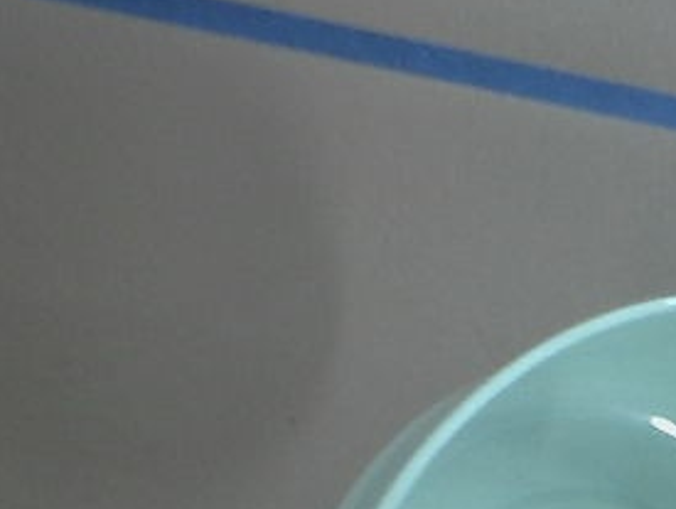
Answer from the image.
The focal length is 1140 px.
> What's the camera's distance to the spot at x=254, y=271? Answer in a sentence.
The range from the camera to the spot at x=254, y=271 is 0.296 m.
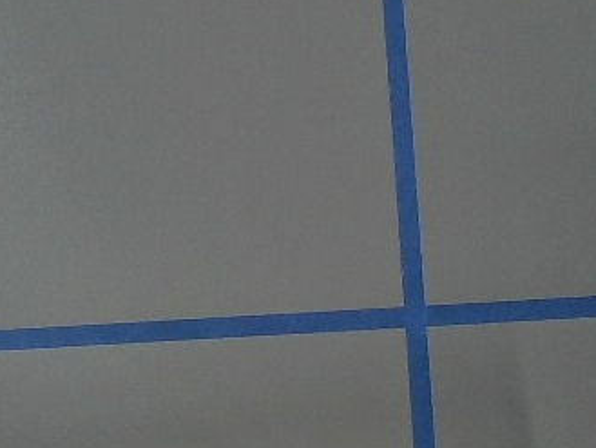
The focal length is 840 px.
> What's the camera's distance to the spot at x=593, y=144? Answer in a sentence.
The range from the camera to the spot at x=593, y=144 is 0.405 m.
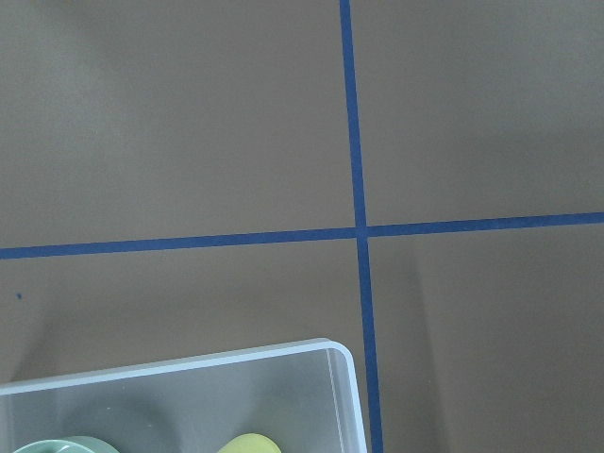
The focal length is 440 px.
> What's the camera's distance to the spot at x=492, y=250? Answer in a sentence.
The range from the camera to the spot at x=492, y=250 is 0.387 m.
